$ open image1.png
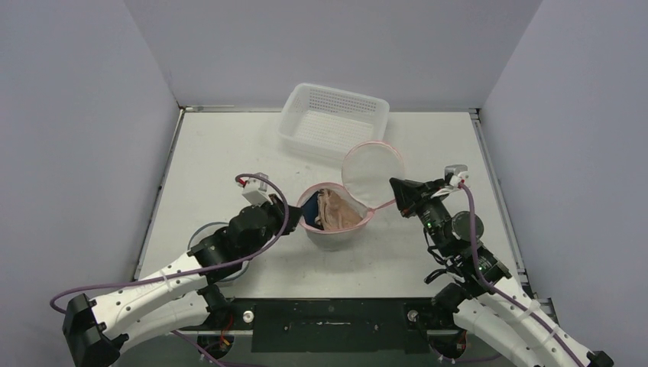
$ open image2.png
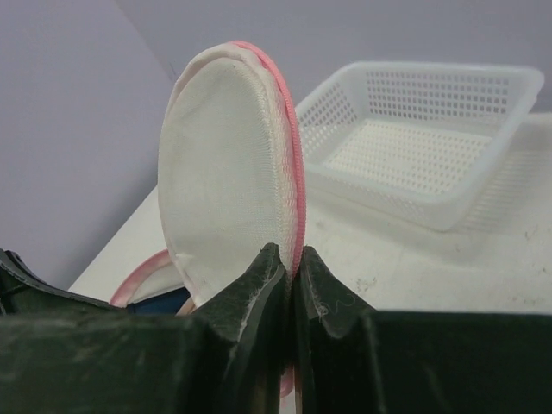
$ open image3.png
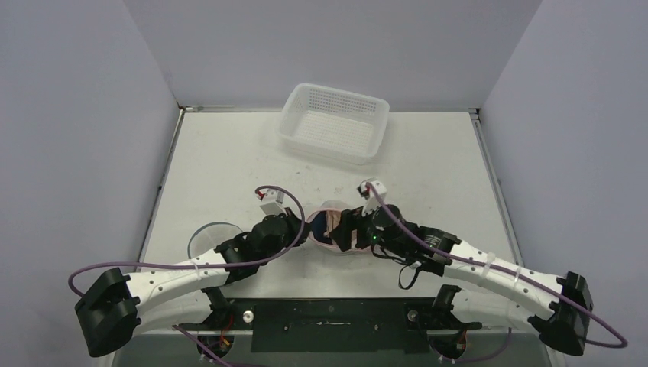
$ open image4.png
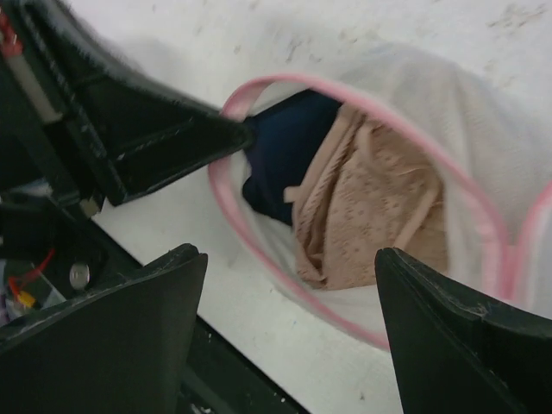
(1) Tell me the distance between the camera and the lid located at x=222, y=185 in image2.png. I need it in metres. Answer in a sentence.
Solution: The range from the camera to the lid located at x=222, y=185 in image2.png is 0.179 m.
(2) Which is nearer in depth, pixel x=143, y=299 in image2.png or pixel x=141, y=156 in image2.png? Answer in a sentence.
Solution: For pixel x=143, y=299 in image2.png versus pixel x=141, y=156 in image2.png, closer to the camera is pixel x=143, y=299 in image2.png.
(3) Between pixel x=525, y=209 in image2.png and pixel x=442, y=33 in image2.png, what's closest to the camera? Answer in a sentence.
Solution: In the depth comparison of pixel x=525, y=209 in image2.png and pixel x=442, y=33 in image2.png, the closer one is pixel x=525, y=209 in image2.png.
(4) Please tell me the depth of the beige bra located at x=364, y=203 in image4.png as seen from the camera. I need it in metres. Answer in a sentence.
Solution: From where the picture was taken, the beige bra located at x=364, y=203 in image4.png is about 0.205 m away.
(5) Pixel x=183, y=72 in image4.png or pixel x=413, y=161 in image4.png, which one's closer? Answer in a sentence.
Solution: Looking at pixel x=413, y=161 in image4.png and pixel x=183, y=72 in image4.png, the camera sits closer to pixel x=413, y=161 in image4.png.
